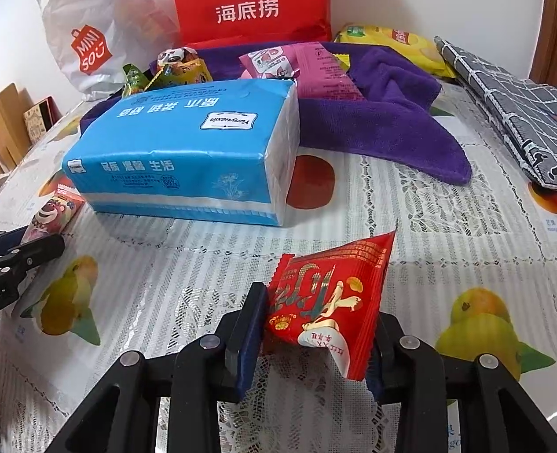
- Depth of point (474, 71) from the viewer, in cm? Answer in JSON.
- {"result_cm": 21.2}
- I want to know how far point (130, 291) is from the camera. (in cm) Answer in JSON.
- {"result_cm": 13.6}
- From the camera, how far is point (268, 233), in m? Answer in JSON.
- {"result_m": 0.154}
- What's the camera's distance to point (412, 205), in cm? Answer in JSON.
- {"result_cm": 15.5}
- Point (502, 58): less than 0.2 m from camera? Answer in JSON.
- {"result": false}
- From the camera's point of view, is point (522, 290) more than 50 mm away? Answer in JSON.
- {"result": true}
